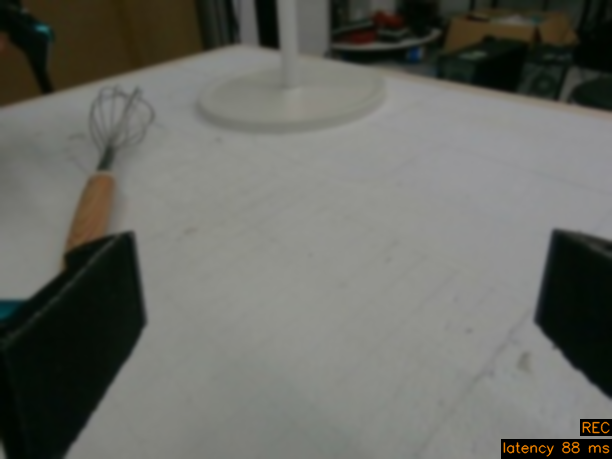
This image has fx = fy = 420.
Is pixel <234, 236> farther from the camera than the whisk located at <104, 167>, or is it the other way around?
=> The whisk located at <104, 167>.
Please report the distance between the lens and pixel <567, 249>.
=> 8.2 cm.
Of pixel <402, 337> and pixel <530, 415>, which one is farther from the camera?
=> Pixel <402, 337>.
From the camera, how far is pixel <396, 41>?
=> 263.6 cm.
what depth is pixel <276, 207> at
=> 28.6 cm.
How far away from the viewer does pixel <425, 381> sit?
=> 17.1 cm.
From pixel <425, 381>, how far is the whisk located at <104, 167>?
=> 28.4 cm.
